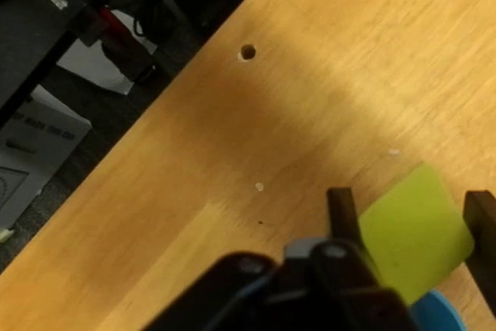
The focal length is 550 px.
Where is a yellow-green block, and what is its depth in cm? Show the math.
Location: (417, 238)
Edges: (383, 195), (446, 275)
Span in pixels = sqrt((446 - 383)^2 + (275 - 195)^2) = 102 px
Actual span: about 3.0 cm
Depth = focal length * actual span / span in pixels = 550 * 3.0 / 102 = 16.2 cm
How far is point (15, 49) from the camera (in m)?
0.34
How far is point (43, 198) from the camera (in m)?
1.05
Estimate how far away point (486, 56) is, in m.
0.33
